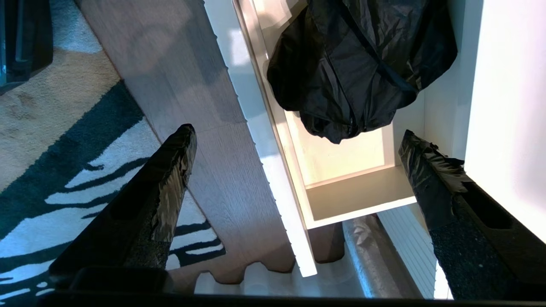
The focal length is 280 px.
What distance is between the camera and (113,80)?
1.918ft

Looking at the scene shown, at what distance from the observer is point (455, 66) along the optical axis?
272mm

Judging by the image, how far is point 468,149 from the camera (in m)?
0.244

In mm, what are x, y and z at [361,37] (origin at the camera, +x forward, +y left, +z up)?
(225, -72, 96)

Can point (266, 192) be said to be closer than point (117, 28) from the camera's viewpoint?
No

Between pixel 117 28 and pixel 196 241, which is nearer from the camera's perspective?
pixel 117 28

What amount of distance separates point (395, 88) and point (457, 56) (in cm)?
7.0

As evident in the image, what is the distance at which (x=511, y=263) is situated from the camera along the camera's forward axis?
2.53 inches

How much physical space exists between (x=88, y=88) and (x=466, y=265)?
704mm

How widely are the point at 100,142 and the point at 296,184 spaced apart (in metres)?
0.550

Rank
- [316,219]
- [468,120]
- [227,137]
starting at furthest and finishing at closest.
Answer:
[227,137] → [316,219] → [468,120]

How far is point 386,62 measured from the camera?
23.9 centimetres

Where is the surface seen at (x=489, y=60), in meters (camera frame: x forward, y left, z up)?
(0.201, -0.160, 0.069)

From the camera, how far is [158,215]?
87 millimetres

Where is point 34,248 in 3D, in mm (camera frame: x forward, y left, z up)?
(802, 699, -278)

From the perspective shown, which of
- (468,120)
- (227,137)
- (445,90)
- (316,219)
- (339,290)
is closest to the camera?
(468,120)

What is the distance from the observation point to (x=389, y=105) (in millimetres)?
279

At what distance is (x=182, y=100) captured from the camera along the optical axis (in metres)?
0.621

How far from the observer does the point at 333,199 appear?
38.4 cm

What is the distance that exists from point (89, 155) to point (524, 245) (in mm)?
787

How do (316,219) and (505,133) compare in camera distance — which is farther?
(316,219)

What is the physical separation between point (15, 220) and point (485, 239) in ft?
3.366

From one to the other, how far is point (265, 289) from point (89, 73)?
0.747 meters
